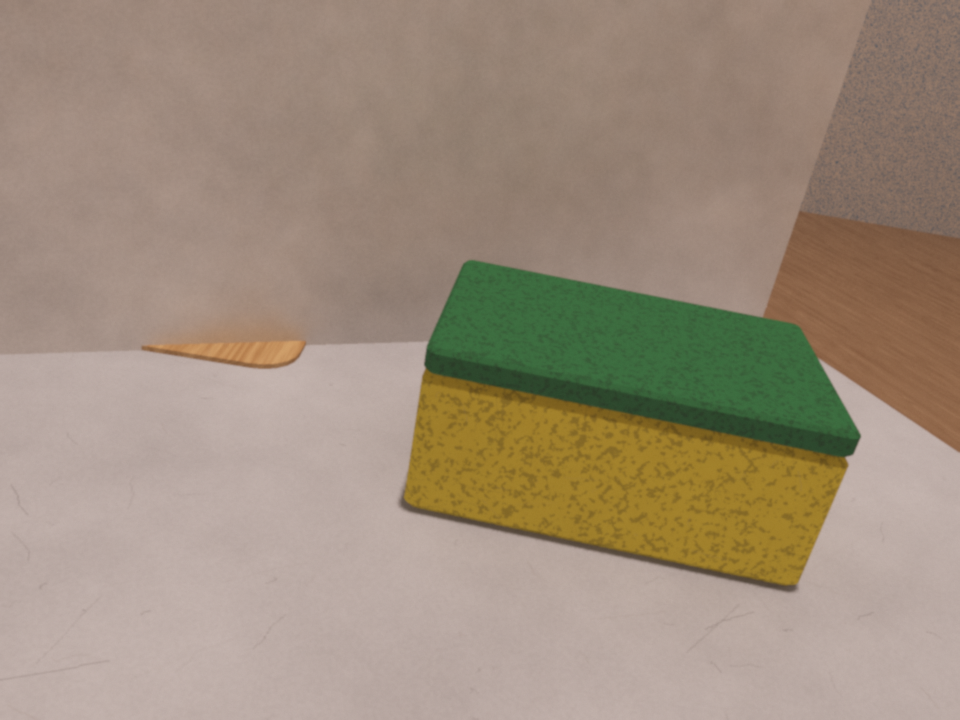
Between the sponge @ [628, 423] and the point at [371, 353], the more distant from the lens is the point at [371, 353].
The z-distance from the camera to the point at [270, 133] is 216mm.
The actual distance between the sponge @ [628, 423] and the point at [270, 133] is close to 120mm.
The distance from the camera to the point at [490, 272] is 212mm.
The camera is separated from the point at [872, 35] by 3631mm.
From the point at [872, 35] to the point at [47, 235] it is 4112mm.
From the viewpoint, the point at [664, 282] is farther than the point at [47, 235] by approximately 83mm.
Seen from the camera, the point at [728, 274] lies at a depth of 300mm.
